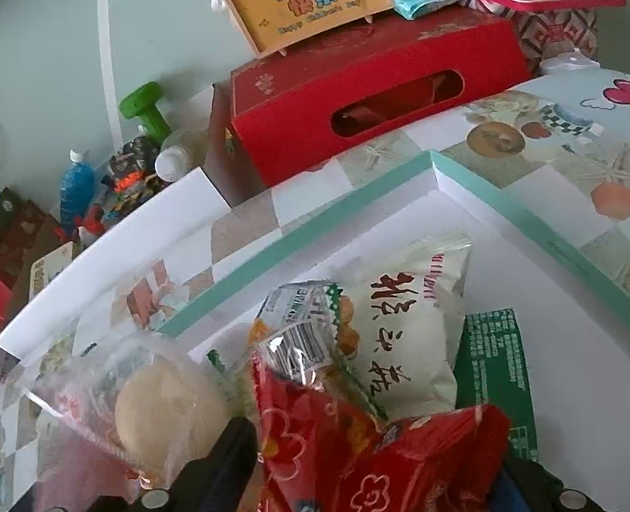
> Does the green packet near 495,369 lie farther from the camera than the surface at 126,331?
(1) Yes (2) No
(2) No
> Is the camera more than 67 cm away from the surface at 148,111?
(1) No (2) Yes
(1) No
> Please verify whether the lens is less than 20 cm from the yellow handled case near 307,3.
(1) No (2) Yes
(1) No
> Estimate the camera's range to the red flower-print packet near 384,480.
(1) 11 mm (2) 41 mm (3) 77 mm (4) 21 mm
(3) 77 mm
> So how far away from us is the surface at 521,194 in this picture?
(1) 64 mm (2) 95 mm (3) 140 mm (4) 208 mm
(4) 208 mm
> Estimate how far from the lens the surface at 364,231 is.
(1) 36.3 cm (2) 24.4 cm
(2) 24.4 cm
